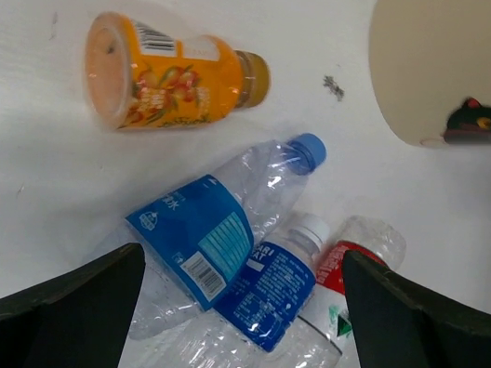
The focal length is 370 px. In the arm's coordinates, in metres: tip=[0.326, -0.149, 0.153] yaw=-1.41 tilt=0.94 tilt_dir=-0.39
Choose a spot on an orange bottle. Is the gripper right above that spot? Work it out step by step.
Orange bottle: at (149, 79)
Going straight down, the gripper lands at: (152, 221)
Offset right in the image ≈ -0.012 m
Offset up in the image ≈ 0.080 m
Image right, in the arm's axes = (cos(yaw), sin(yaw)) = (cos(-1.41), sin(-1.41)) = (0.160, -0.987)
Image up, in the arm's axes = (-sin(yaw), cos(yaw)) = (0.987, 0.160)
Move = offset right × image right + offset up × image up = -0.012 × (0.160, -0.987) + 0.080 × (0.987, 0.160) = (0.077, 0.025) m
New position = tip + move = (0.326, -0.149) + (0.077, 0.025) = (0.403, -0.124) m
Distance to move = √(0.077² + 0.025²) = 0.081 m
Lined up (within 0.02 m)? 0.081 ≥ 0.02, so no
